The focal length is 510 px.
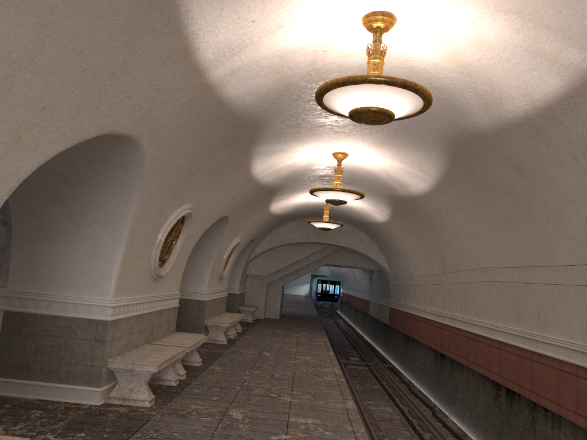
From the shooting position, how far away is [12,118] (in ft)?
10.6

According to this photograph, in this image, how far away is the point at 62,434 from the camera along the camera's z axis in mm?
4826

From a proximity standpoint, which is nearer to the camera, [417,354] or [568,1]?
[568,1]

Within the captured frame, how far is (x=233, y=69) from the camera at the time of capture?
16.2 feet

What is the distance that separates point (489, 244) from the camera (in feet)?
27.5

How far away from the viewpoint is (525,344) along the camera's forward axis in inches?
293

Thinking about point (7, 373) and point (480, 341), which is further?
point (480, 341)

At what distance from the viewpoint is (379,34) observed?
445 cm

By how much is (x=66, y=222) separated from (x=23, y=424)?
7.41 ft

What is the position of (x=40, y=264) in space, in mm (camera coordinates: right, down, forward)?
(-3051, 537, 6142)

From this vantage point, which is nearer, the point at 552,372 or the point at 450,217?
the point at 552,372

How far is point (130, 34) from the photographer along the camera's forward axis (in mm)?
3579

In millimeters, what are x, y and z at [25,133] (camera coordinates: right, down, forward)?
(-1811, -587, 3436)

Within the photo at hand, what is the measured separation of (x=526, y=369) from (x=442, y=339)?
14.6 ft

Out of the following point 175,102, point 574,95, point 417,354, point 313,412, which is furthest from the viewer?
point 417,354

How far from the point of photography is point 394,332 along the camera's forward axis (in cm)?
1831

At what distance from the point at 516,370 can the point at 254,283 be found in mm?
13425

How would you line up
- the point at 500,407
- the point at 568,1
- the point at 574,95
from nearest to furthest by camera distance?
the point at 568,1
the point at 574,95
the point at 500,407

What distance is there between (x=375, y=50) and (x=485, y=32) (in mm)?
932

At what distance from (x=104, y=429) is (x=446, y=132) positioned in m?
5.32

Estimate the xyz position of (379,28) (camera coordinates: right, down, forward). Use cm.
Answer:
(75, -167, 443)

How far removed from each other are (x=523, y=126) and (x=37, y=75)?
4.57 m

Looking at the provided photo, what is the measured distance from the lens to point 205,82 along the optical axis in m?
4.92
